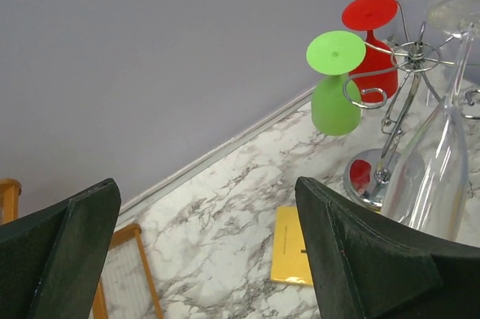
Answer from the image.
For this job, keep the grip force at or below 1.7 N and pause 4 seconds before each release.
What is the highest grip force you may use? The highest grip force I may use is 1.7 N.
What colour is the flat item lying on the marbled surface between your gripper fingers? Yellow
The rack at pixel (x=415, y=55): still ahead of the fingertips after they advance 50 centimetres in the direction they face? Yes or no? No.
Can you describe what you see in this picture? Two dark gripper fingers reach over a white marbled surface with a metal stand holding colourful glasses, a flat yellow item and part of a wooden frame.
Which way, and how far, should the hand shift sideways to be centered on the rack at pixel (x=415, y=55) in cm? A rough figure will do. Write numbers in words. Right: twenty-five centimetres.
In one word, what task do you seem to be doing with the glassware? Organizing
